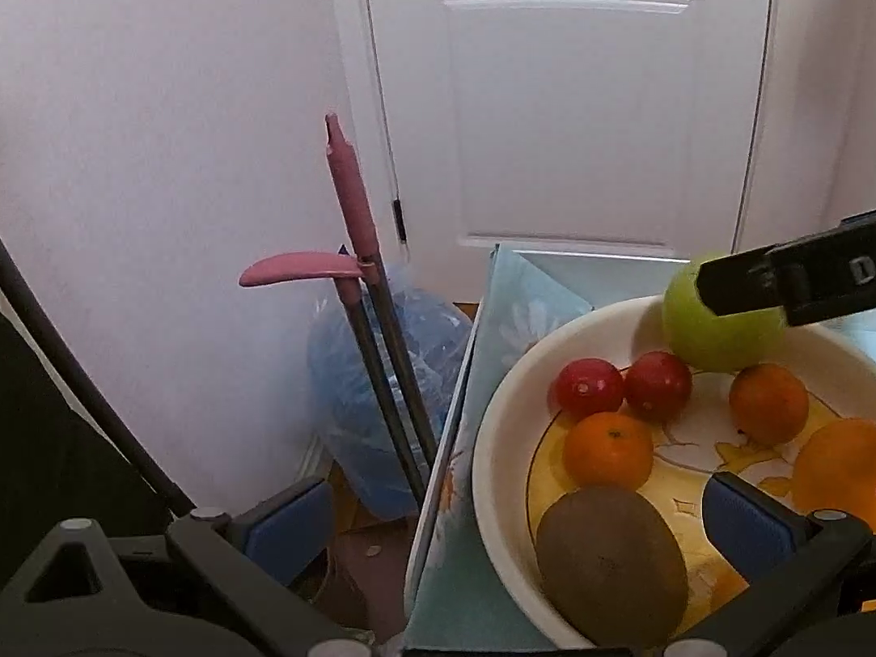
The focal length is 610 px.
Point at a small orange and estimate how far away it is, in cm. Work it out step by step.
Location: (608, 447)
Edges: (563, 446), (653, 453)
Size in the image = √((653 − 563)² + (453 − 446)²) = 90 px
Physical size ≈ 3.6 cm
Depth = focal length × physical size ÷ size in the image = 610 × 3.6 ÷ 90 = 24.4 cm
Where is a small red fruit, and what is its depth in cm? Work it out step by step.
Location: (658, 381)
Edges: (658, 351), (658, 421)
Size in the image = 421 − 351 = 70 px
Physical size ≈ 3.2 cm
Depth = focal length × physical size ÷ size in the image = 610 × 3.2 ÷ 70 = 27.9 cm
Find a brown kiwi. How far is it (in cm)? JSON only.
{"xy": [613, 570], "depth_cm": 18.7}
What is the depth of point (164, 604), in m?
0.08
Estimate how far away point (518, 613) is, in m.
0.21
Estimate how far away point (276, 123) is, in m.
0.89
